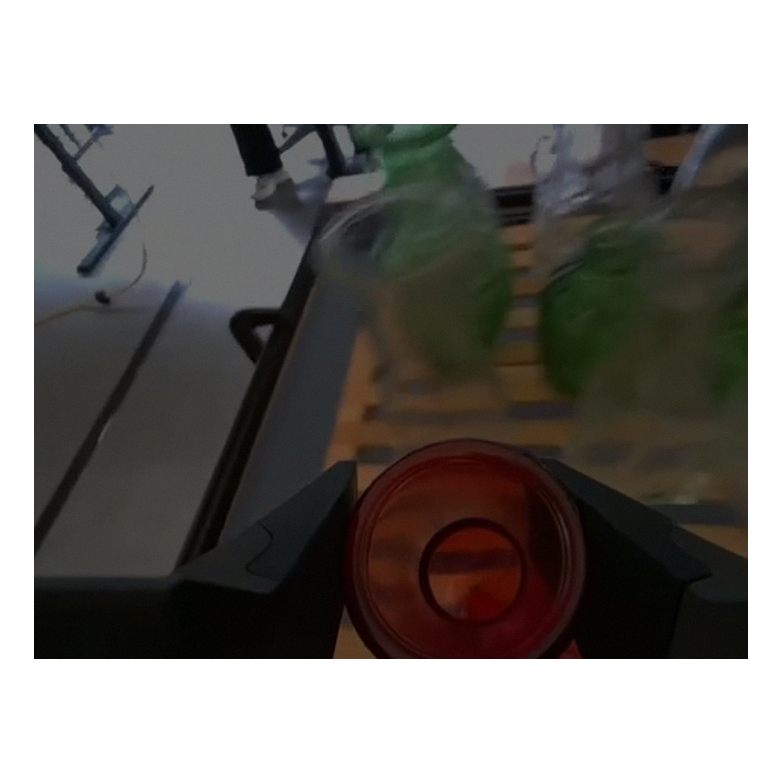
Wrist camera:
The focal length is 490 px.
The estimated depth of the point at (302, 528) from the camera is 0.07m.
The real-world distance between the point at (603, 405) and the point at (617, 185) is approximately 0.11m.
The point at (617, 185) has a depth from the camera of 0.24m.
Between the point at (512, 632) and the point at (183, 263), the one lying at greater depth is the point at (183, 263).
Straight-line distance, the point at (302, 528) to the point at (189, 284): 2.37m.
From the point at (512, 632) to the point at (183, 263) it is 2.54m.
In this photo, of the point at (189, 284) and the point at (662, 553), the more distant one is the point at (189, 284).
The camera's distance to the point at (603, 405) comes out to 0.24m.
